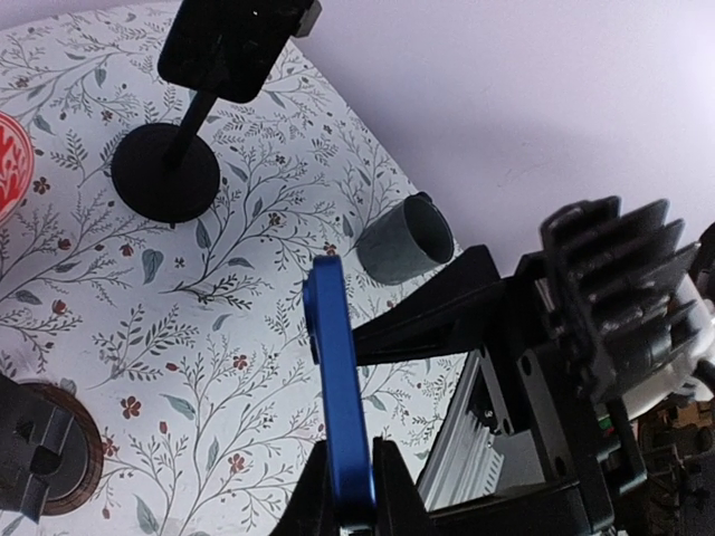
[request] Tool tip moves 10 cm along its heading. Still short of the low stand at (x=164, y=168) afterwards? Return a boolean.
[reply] True
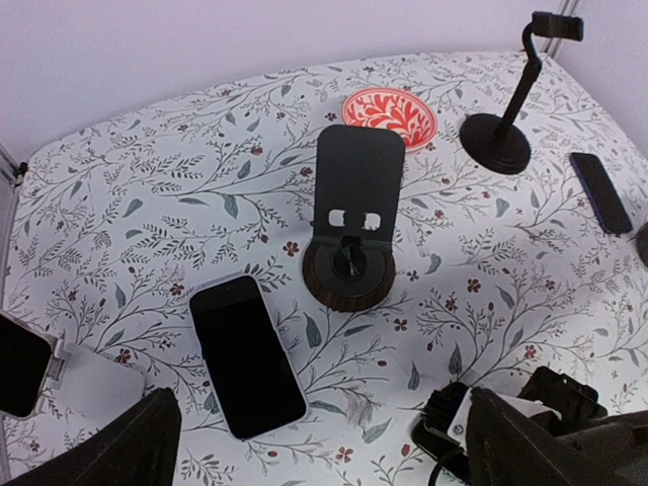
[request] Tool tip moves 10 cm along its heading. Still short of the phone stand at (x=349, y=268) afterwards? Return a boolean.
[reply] True
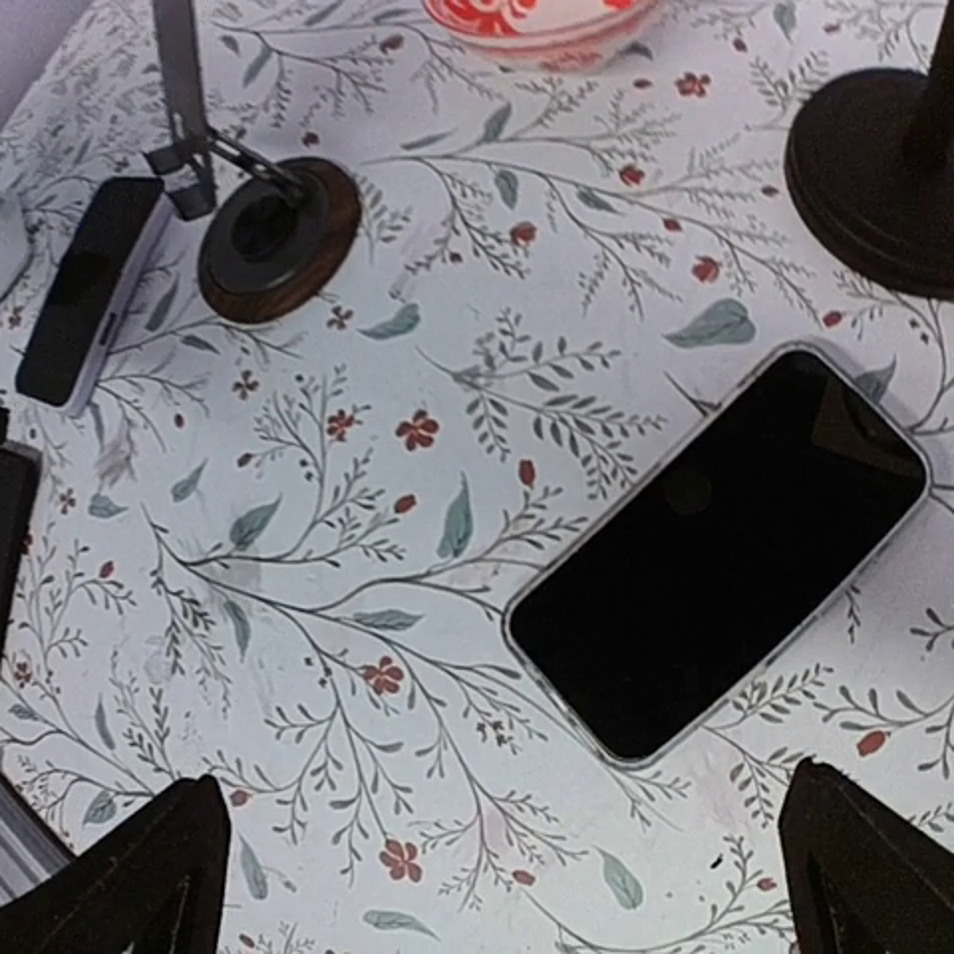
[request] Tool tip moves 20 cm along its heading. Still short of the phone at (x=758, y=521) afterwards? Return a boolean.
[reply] False
